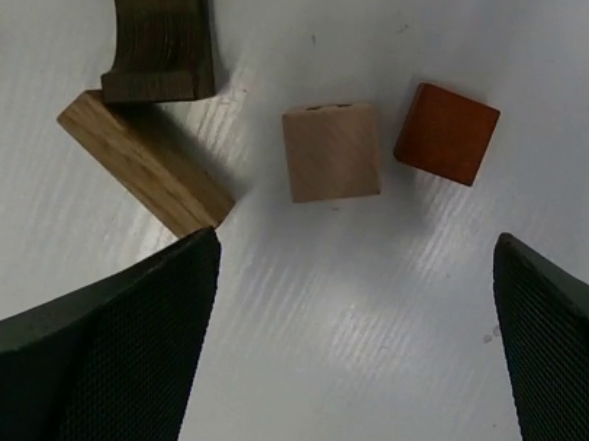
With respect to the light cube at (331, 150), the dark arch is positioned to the left in the frame.
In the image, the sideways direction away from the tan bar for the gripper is right.
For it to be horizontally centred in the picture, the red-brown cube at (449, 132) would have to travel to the left.
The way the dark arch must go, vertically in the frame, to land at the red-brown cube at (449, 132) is down.
